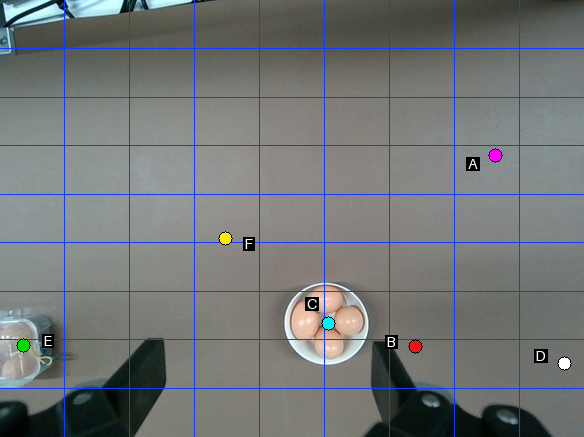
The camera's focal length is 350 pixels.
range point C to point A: 35.2 cm
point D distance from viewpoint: 52.0 cm
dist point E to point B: 61.0 cm
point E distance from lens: 54.7 cm
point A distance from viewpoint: 51.7 cm
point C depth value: 52.7 cm
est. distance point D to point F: 54.5 cm
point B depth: 53.9 cm
